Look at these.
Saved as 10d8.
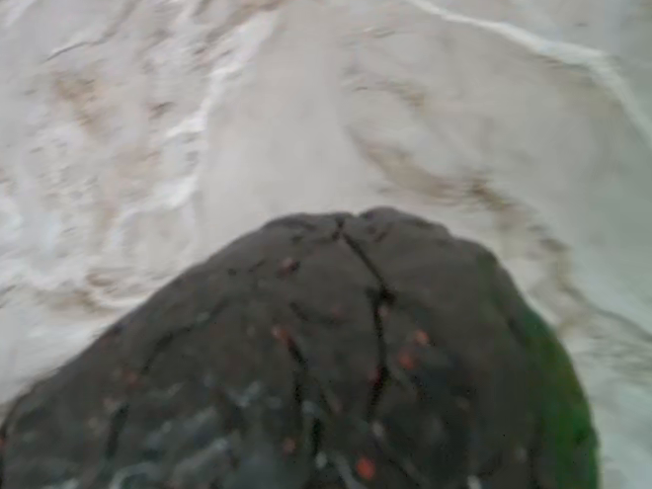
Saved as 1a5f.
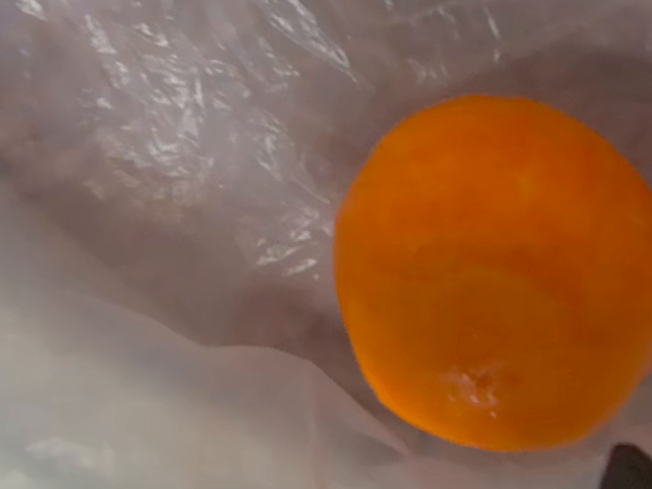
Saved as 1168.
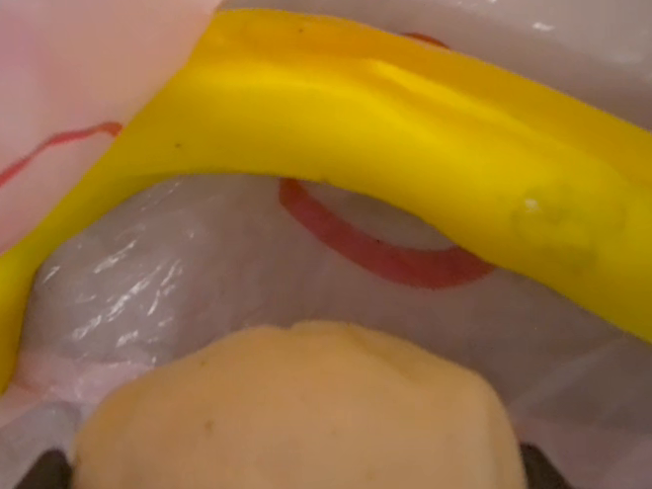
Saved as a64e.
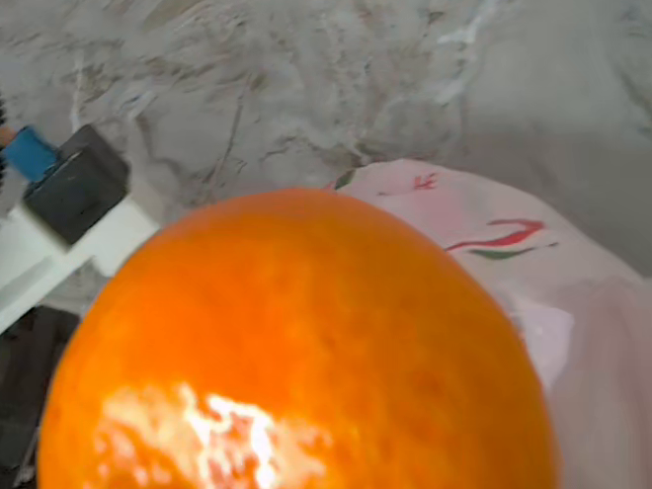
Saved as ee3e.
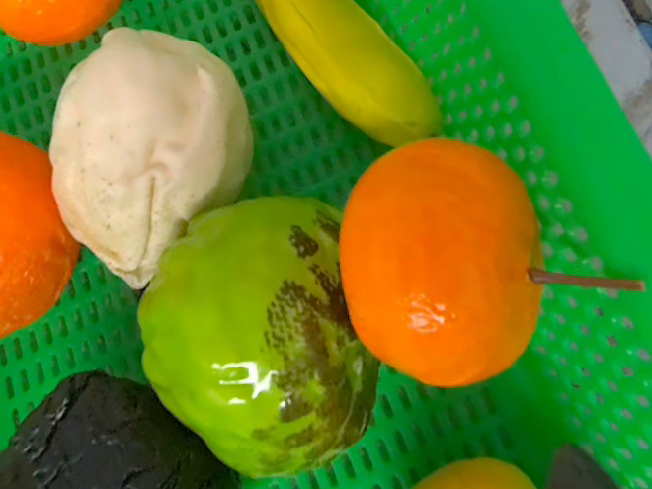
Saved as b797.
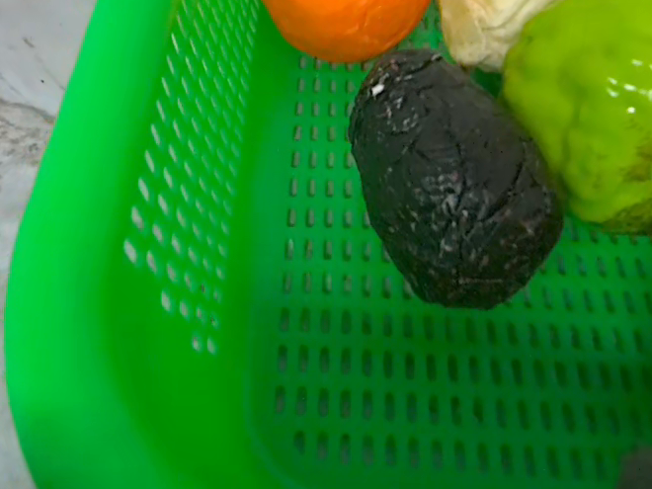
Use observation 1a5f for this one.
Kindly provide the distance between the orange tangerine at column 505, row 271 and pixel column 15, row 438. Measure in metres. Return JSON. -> {"estimate_m": 0.14}
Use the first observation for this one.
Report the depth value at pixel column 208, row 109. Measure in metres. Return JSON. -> {"estimate_m": 0.41}
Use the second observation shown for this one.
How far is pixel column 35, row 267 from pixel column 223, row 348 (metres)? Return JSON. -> {"estimate_m": 0.05}
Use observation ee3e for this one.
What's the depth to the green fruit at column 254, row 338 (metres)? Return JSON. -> {"estimate_m": 0.18}
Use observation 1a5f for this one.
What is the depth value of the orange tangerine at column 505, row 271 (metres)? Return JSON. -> {"estimate_m": 0.13}
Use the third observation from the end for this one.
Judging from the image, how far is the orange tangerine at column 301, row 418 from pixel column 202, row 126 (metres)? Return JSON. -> {"estimate_m": 0.45}
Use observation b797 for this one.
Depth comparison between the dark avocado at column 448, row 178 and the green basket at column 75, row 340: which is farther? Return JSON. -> {"estimate": "dark avocado"}
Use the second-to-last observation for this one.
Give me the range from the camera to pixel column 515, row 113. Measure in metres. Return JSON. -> {"estimate_m": 0.18}
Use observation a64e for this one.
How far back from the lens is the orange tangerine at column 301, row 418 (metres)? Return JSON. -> {"estimate_m": 0.07}
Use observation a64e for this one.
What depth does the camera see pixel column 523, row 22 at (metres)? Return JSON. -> {"estimate_m": 0.45}
